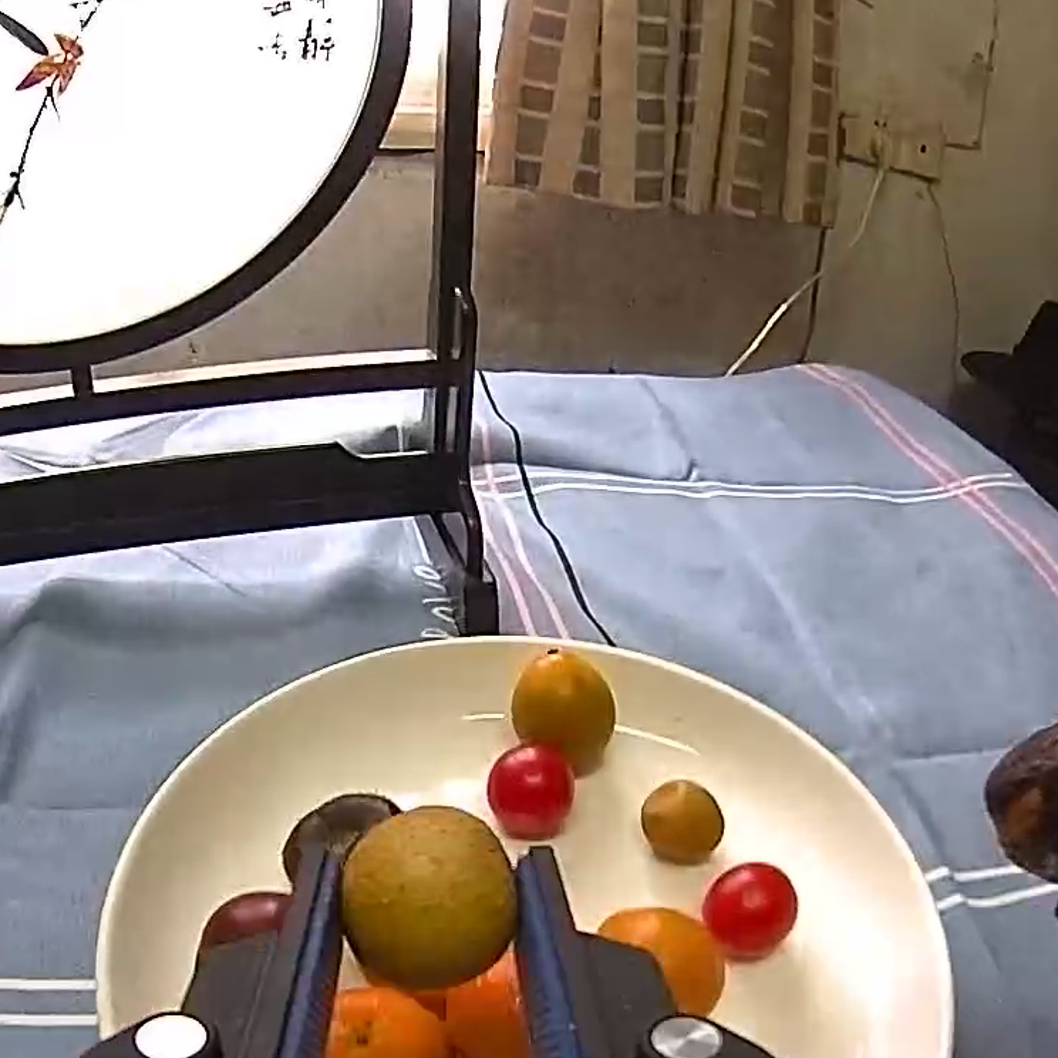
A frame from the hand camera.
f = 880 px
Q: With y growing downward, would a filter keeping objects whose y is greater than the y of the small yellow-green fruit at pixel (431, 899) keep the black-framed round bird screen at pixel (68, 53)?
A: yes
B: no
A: B
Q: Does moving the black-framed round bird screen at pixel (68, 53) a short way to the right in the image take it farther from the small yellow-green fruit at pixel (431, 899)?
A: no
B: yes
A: A
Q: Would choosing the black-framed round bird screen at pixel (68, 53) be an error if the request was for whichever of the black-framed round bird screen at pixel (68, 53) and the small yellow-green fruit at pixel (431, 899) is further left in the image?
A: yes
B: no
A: B
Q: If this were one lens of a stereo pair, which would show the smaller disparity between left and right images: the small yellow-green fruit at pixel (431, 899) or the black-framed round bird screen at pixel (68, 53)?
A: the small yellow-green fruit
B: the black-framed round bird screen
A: B
